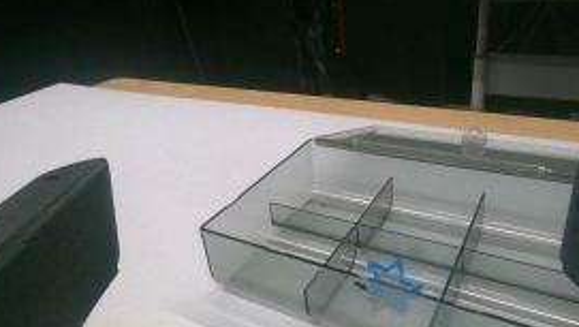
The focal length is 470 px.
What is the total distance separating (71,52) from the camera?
1.252m

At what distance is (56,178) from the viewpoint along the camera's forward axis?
7.9 cm

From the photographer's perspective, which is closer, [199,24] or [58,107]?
[58,107]

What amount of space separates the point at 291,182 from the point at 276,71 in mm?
1689

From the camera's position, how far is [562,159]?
350mm

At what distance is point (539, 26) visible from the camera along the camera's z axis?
178.0 cm

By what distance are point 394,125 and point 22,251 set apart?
0.426 meters

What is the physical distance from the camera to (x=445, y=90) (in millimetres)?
1913

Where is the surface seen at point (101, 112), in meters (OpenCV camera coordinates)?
(-0.234, -0.064, 0.574)

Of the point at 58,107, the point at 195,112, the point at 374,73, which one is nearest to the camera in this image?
the point at 195,112

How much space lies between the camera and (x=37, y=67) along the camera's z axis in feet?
3.819

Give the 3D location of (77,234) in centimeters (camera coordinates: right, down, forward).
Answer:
(-3.4, 1.1, 7.5)

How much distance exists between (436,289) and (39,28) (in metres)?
1.230

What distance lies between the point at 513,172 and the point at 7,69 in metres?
1.173

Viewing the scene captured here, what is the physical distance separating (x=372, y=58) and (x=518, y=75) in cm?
62.6

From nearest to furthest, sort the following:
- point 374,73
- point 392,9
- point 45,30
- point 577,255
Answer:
point 577,255 → point 45,30 → point 392,9 → point 374,73

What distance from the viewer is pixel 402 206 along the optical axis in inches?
12.37

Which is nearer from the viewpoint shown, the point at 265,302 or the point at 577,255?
the point at 577,255

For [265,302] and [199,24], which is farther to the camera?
[199,24]

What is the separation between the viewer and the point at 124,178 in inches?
15.92

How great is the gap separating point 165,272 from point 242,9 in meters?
1.734

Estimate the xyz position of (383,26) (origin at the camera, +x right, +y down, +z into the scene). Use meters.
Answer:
(0.406, -0.592, 1.986)

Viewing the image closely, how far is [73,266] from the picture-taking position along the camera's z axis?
7.3 centimetres
